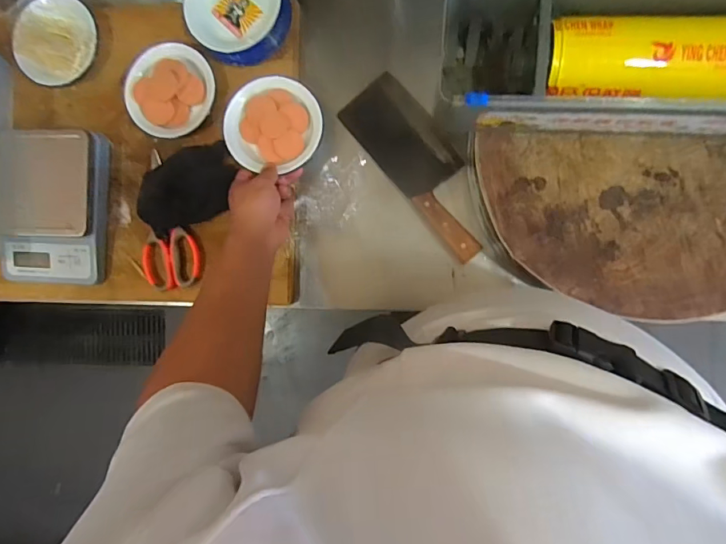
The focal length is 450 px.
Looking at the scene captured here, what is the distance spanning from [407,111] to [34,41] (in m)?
0.574

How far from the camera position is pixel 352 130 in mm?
658

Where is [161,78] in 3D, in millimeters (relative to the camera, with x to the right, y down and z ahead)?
(-288, -278, 642)

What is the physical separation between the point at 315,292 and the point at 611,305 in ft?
1.273

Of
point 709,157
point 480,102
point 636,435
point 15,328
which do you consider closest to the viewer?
point 636,435

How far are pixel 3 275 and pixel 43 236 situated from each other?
109 mm

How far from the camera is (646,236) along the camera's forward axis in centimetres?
53.6

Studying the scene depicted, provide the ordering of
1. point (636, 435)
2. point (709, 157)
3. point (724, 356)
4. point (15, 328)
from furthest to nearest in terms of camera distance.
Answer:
point (15, 328), point (724, 356), point (709, 157), point (636, 435)

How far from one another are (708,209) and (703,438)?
37.6cm

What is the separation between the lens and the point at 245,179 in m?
0.600

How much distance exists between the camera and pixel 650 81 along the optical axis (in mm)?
445

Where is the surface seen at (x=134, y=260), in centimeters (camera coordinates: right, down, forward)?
(-34.9, -1.8, 69.0)

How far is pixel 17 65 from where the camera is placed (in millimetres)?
684

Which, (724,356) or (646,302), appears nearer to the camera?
(646,302)

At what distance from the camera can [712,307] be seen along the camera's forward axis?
0.532 meters

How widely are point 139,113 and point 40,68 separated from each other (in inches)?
7.06

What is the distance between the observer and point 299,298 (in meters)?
0.674

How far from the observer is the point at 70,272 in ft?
2.206

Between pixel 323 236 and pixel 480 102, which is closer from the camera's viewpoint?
pixel 480 102

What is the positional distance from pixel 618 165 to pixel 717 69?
0.129 metres

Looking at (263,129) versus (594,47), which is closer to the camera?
(594,47)

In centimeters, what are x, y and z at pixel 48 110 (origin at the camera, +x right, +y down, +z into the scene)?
(-48.8, -25.1, 69.4)

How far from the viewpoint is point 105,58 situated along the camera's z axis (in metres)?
0.678
